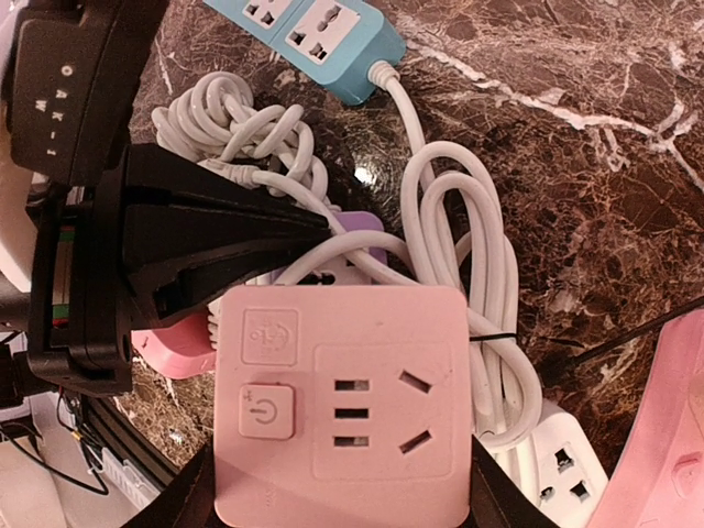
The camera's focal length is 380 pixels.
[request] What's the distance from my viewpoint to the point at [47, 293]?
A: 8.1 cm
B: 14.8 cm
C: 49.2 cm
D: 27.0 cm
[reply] A
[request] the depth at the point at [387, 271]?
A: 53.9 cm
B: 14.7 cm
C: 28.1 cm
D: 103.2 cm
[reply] B
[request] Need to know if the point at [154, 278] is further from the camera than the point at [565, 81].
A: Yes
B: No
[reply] B
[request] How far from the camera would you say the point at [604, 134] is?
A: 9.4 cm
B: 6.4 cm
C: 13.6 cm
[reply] C
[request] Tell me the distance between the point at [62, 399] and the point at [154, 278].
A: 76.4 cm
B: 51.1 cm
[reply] B
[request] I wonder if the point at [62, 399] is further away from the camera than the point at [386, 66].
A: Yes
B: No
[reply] A
